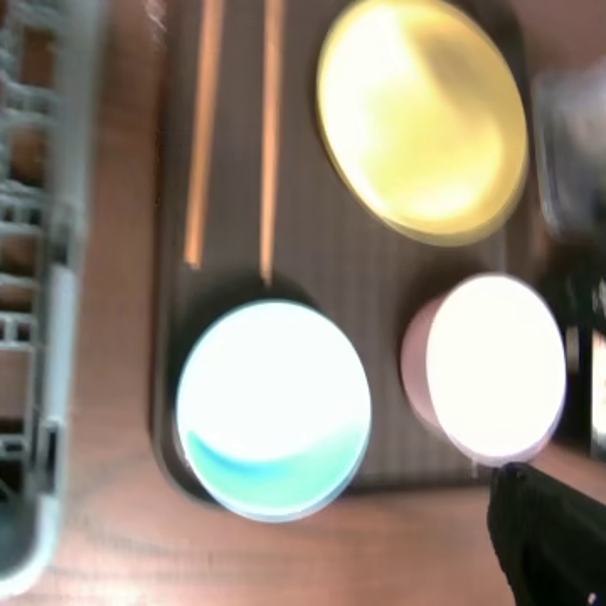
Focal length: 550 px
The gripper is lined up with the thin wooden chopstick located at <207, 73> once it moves 1.1 centimetres to the left and 5.0 centimetres up.
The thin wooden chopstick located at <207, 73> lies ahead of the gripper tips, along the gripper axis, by 32.8 centimetres.
